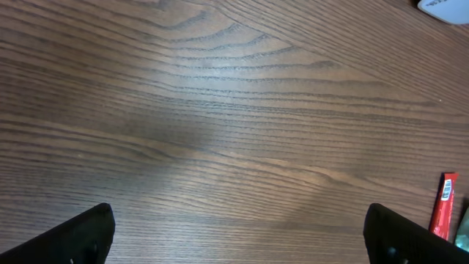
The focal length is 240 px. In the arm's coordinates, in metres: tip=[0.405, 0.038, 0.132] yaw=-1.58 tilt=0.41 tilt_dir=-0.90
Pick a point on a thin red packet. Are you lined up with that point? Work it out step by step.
Thin red packet: at (443, 208)
Going straight down, the gripper lands at: (186, 139)
Gap right in the picture ≈ 0.398 m
Gap up in the picture ≈ -0.137 m
Picture right, in the arm's axes = (cos(yaw), sin(yaw)) = (cos(-1.58), sin(-1.58)) = (-0.009, -1.000)
Picture up, in the arm's axes = (-sin(yaw), cos(yaw)) = (1.000, -0.009)
Move = gap right * picture right + gap up * picture up = 0.398 * (-0.009, -1.000) + (-0.137) * (1.000, -0.009) = (-0.141, -0.397) m
Target = tip + move = (0.405, 0.038) + (-0.141, -0.397) = (0.264, -0.359) m
Length of the move = sqrt((-0.141)^2 + (-0.397)^2) = 0.421 m
Lined up (within 0.02 m)? 0.421 >= 0.02, so no
